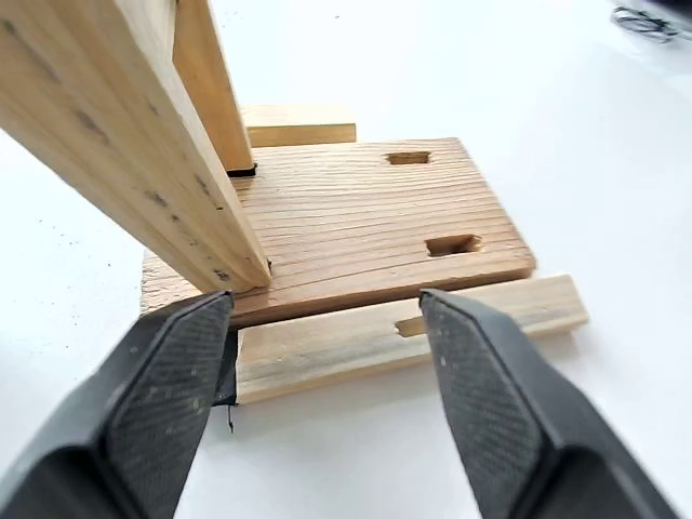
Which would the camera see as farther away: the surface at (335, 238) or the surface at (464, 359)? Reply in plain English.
The surface at (335, 238) is more distant.
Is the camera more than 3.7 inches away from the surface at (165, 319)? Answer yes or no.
no
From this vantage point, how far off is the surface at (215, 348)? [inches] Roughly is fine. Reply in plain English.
Approximately 4 inches.
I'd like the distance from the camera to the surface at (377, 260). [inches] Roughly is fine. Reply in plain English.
Roughly 7 inches from the viewpoint.
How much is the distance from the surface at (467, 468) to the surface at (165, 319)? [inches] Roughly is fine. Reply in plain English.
Close to 3 inches.
